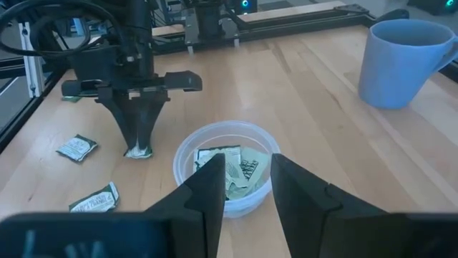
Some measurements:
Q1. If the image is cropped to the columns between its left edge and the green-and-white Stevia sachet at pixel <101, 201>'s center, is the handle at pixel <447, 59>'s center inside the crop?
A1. no

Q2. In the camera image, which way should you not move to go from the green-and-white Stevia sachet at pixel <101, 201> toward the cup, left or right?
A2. left

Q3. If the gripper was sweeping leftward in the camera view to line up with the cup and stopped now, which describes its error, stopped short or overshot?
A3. overshot

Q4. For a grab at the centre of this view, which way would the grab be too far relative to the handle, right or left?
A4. left

